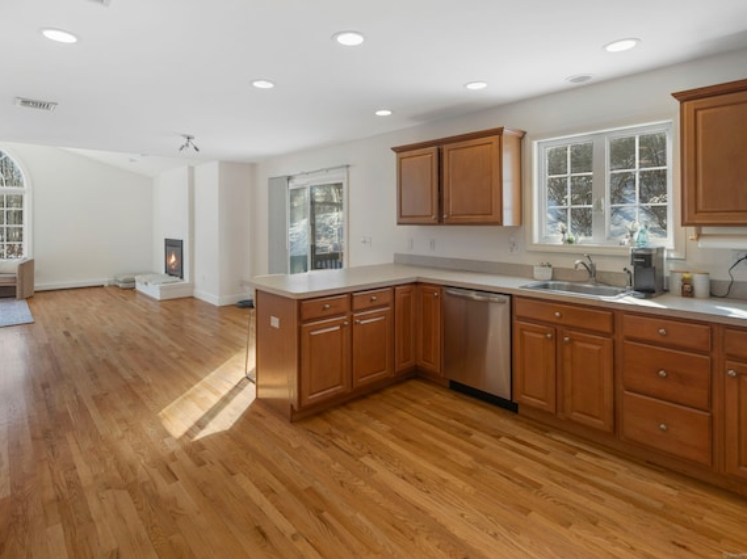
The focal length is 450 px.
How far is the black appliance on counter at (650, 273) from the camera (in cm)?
278.9
